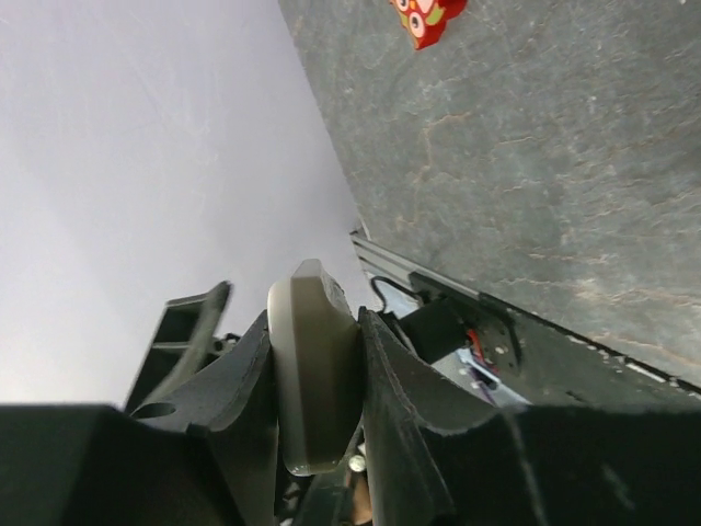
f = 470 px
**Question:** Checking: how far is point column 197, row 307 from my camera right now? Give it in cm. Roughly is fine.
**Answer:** about 23 cm

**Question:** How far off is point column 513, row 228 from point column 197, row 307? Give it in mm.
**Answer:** about 268 mm

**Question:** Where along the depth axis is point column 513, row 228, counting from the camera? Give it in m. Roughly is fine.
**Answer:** about 0.39 m

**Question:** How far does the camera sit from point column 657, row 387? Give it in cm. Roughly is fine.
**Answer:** about 33 cm

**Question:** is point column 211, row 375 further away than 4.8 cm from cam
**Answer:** yes

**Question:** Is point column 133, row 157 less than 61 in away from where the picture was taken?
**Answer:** yes

